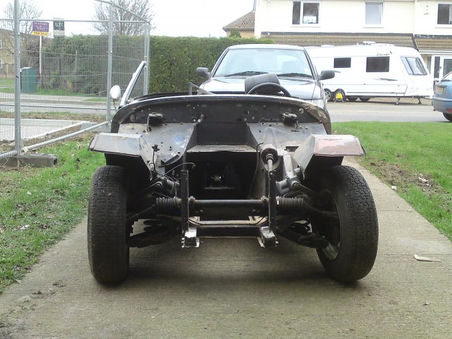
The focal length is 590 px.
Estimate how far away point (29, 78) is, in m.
8.641
